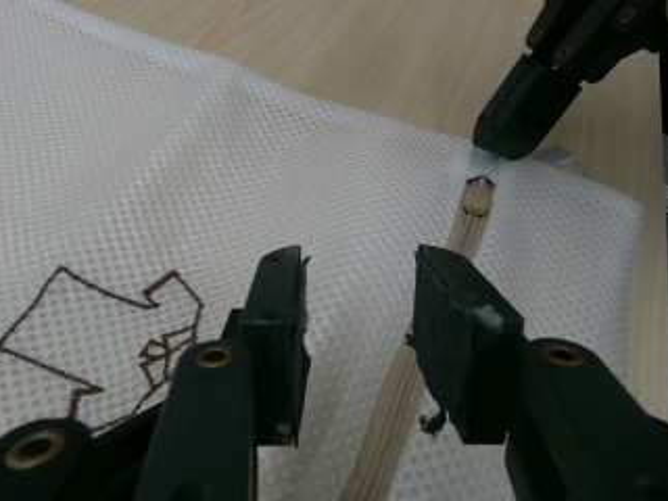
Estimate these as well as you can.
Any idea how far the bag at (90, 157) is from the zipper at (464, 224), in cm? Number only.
16.7
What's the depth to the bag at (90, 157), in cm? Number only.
19.9
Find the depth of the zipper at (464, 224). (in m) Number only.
0.193
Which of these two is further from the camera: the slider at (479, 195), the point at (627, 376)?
slider at (479, 195)
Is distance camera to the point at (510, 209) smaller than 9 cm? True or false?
false
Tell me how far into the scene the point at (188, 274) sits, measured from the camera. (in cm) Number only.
17.2
